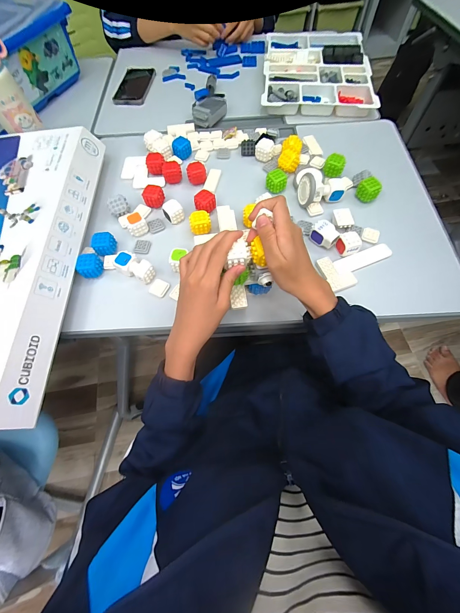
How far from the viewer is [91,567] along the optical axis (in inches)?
7.88

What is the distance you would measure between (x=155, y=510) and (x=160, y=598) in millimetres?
118

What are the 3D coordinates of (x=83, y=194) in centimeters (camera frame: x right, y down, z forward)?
(-27.1, -20.8, 49.0)

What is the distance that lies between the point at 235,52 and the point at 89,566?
1.132 metres

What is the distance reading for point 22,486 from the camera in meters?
0.560

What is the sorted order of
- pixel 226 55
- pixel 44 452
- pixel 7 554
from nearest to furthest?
pixel 7 554 < pixel 44 452 < pixel 226 55

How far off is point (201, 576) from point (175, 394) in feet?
0.654

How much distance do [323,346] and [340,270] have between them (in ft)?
0.525

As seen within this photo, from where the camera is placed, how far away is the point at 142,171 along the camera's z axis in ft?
1.880

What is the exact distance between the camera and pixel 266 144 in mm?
555

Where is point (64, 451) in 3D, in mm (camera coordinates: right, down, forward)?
(-547, 481, 876)

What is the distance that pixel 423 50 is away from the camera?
1.178 m

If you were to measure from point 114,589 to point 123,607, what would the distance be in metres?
0.051

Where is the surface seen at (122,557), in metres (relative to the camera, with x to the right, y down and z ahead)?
(-0.087, 0.202, 0.213)

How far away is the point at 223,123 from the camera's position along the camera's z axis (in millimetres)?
653

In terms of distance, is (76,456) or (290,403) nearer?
(290,403)

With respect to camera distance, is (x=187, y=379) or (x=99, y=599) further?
(x=187, y=379)

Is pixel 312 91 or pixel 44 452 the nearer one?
pixel 44 452

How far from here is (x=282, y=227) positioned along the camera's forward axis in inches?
12.15

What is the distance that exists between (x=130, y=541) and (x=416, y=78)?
193.8 cm

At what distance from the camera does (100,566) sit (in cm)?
20.2

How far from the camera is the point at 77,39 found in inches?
39.94

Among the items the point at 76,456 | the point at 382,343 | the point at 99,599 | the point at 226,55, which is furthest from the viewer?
the point at 76,456
